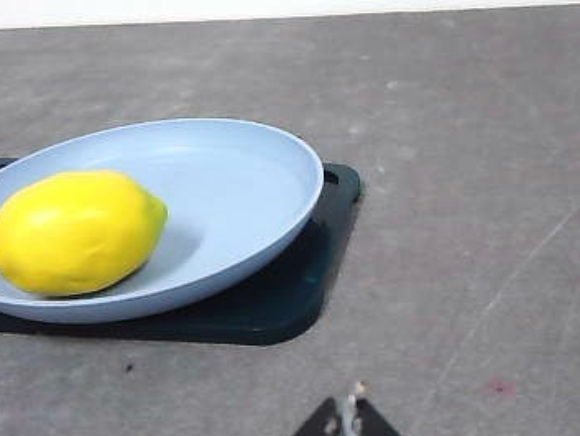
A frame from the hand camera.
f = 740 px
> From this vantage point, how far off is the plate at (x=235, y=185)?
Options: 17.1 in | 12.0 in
17.1 in
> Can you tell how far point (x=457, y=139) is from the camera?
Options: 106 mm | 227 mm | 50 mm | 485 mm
485 mm
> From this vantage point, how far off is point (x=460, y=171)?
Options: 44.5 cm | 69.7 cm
44.5 cm
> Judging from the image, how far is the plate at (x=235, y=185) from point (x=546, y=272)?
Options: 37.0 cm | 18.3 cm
18.3 cm
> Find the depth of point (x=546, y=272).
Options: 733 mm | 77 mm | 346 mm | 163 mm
346 mm
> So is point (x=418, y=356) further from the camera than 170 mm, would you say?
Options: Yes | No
Yes
